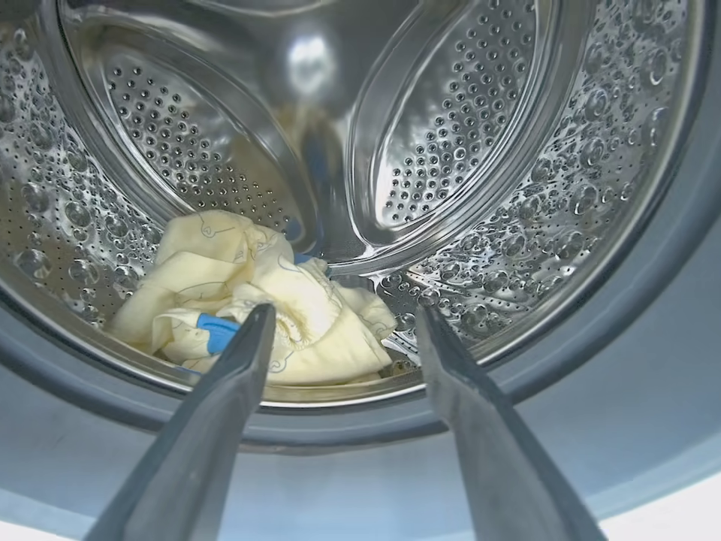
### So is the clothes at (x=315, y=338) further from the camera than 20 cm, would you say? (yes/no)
yes

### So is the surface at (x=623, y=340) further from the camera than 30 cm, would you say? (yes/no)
no

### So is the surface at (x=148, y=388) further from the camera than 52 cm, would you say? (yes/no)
no

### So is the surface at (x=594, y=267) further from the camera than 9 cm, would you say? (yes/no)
yes

